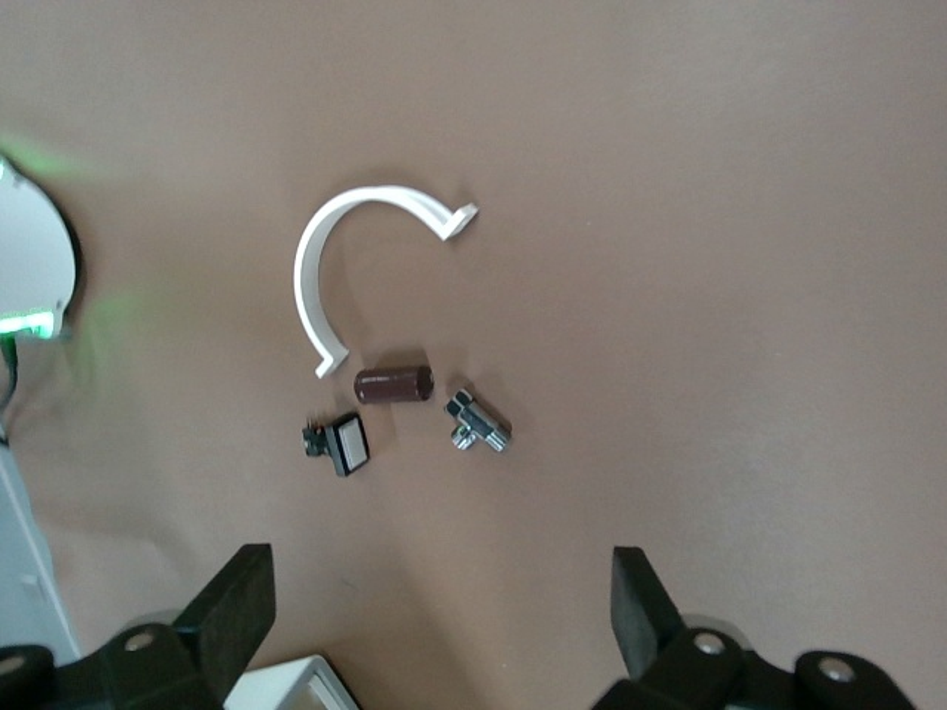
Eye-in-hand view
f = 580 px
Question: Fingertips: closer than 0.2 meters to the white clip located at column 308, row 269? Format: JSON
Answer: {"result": false}

